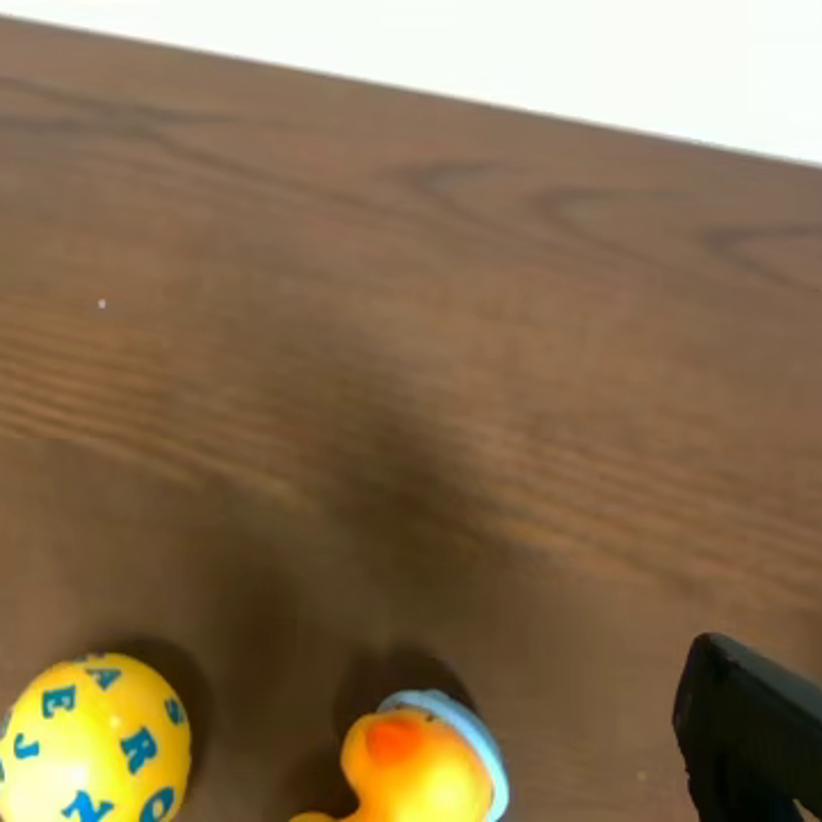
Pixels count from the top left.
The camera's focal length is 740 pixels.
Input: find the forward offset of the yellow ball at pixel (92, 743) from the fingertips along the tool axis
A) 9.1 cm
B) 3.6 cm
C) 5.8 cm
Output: A)
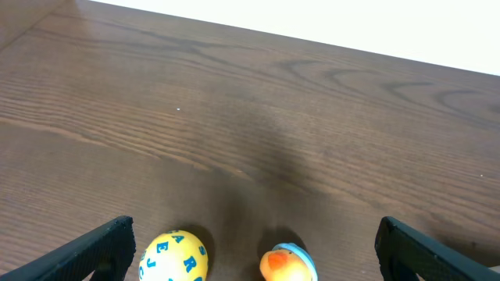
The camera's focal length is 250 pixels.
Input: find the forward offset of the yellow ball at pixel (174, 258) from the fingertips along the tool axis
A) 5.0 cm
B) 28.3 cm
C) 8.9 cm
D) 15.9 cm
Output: C)
